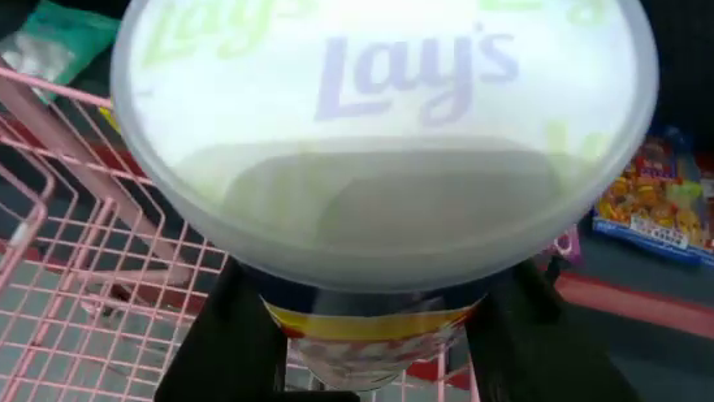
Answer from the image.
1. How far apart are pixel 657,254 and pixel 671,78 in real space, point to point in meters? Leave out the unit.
0.258
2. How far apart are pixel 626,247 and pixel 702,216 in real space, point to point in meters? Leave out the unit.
0.120
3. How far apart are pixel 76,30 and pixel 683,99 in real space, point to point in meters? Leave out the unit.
0.901
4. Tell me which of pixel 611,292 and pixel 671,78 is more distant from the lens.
pixel 671,78
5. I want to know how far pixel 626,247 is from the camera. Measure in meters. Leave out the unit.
0.570
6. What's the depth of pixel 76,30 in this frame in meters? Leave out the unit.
0.607
